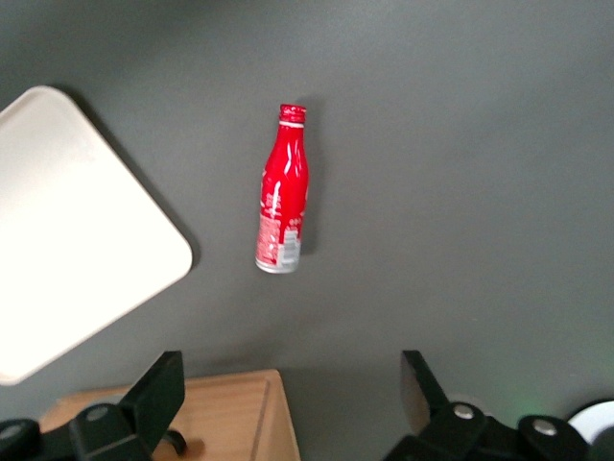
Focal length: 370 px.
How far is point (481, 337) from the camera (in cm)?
49.9
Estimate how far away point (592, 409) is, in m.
0.529
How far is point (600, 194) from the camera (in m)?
0.437
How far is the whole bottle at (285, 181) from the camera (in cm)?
40.5
